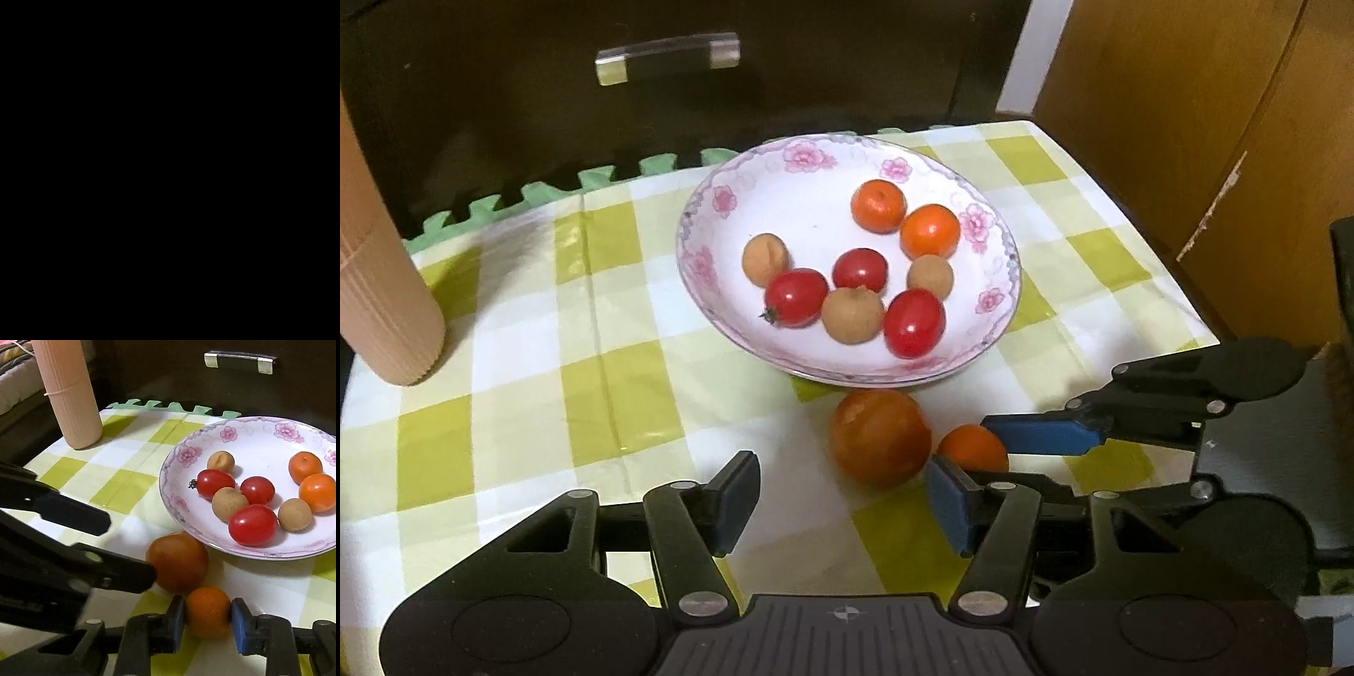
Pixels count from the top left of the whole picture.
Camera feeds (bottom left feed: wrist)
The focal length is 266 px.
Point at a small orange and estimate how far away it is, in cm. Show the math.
Location: (208, 617)
Endpoints: (208, 586), (208, 639)
Size in pixels = 639 - 586 = 53 px
Real size ≈ 2.9 cm
Depth = focal length * real size / size in pixels = 266 * 2.9 / 53 = 14.6 cm
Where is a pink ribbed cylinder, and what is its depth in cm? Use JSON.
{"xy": [69, 384], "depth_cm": 24.5}
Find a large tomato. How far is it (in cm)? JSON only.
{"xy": [177, 562], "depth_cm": 16.6}
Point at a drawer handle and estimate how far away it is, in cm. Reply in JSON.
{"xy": [239, 361], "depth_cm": 26.4}
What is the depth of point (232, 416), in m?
0.335
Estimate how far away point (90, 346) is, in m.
0.348
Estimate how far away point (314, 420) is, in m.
0.293
